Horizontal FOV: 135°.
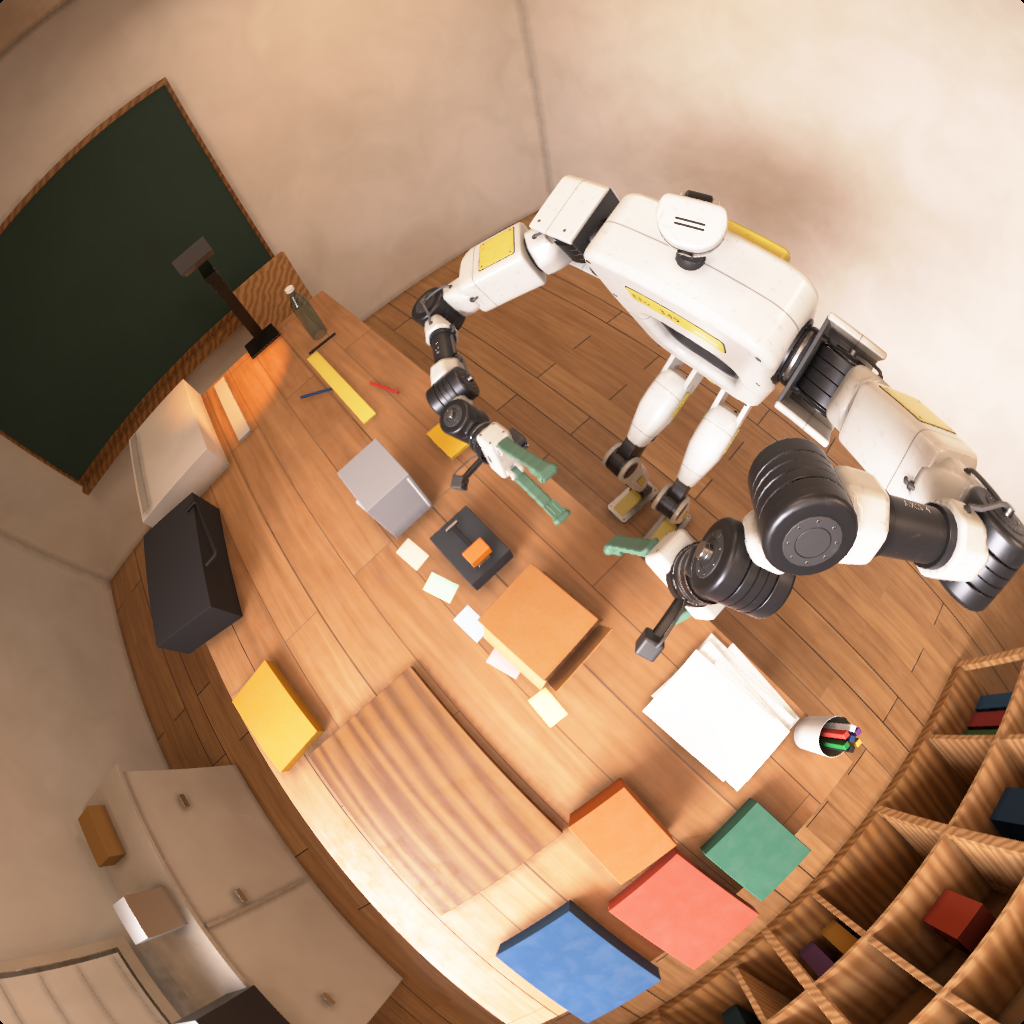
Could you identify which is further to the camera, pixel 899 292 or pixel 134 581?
pixel 134 581

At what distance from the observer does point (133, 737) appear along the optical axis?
154.2cm

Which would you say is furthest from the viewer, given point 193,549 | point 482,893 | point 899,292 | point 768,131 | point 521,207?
point 521,207

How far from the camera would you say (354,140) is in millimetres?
1642

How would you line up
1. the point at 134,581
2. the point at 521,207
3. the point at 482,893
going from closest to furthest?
the point at 482,893 → the point at 134,581 → the point at 521,207

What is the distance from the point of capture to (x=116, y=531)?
206.9 centimetres

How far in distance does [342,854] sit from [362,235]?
2.90m

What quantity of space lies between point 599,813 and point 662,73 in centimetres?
306.1

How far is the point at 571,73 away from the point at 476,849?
362.3 centimetres

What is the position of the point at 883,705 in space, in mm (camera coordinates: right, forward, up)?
(1618, 1270, -843)

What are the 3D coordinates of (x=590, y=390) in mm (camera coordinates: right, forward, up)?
(392, 2090, 606)

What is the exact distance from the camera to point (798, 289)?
49.2cm

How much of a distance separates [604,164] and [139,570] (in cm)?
416.1

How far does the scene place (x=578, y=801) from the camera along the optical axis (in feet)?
2.61

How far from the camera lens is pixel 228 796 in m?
1.39

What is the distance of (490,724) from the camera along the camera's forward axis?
2.931 feet

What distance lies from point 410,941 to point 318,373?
1.79 meters

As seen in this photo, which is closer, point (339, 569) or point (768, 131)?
point (339, 569)

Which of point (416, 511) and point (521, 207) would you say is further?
point (521, 207)

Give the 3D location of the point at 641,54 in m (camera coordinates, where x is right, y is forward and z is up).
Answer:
(0.695, 1.322, 2.455)

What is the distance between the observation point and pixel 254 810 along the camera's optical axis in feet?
4.78

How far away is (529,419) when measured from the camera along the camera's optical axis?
2077mm

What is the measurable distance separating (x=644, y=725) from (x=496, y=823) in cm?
39.2
